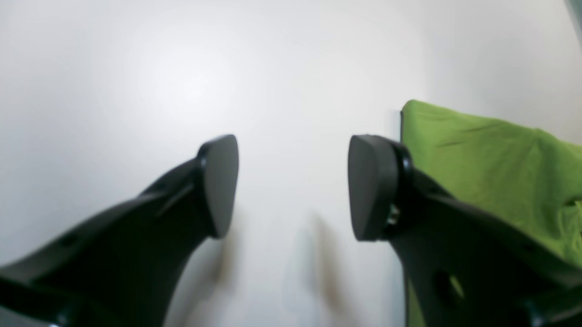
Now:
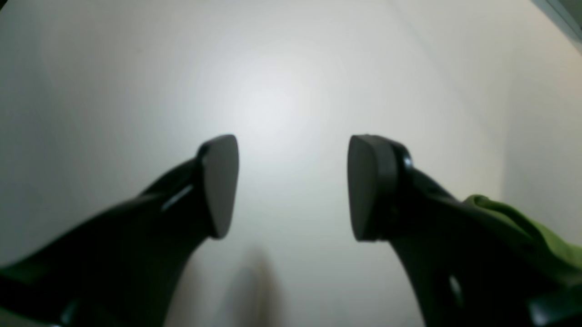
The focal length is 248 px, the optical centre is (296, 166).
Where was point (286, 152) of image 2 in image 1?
[84, 115]
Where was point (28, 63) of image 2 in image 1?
out of view
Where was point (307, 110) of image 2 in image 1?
[106, 40]
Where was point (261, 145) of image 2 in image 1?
[34, 116]
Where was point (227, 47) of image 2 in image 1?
out of view
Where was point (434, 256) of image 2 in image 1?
on the gripper
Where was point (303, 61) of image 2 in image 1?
out of view
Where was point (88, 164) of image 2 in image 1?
out of view
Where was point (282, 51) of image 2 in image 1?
out of view
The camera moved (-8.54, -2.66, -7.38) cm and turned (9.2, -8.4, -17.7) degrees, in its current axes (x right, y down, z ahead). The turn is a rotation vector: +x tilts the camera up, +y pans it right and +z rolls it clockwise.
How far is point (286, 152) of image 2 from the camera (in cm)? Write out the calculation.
Same point in image 1: (84, 115)
Lens distortion: small
Corrected for the turn = (84, 115) rotated by (-9.2, 8.4, 17.7) degrees = (161, 109)
Disparity in x = 161 − 286 = -125 px
Pixels from centre = 161 − 296 = -135 px
Depth = (focal length × move right − pixels from centre × move ahead) ÷ disparity = (248 × (-8.54) − (-135) × (-7.38)) ÷ (-125) = (-2117.92 − 996.3) ÷ (-125) = -3114.22 ÷ (-125) = 24.9 cm
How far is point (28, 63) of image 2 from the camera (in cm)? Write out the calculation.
Same point in image 1: out of view, so can't triangulate
Depth by eye ≈ 21.3 cm
